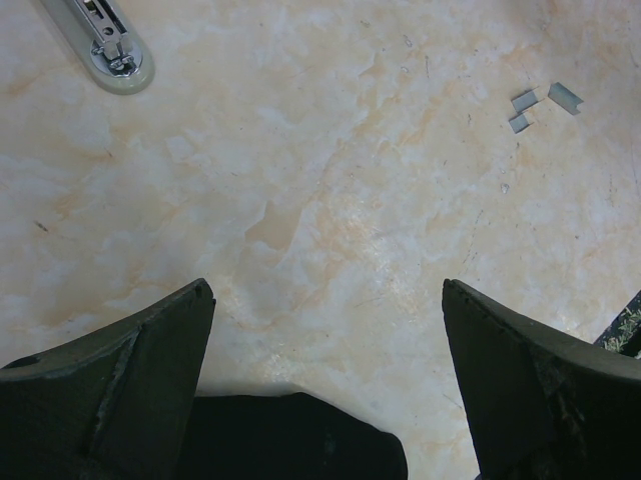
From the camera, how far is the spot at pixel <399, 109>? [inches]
~12 in
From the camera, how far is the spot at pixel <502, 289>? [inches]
~13 in
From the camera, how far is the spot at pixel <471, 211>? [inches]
~13 in
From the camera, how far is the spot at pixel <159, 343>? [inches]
~4 in
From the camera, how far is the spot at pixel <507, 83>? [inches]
~14 in
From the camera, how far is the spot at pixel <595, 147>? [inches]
~15 in
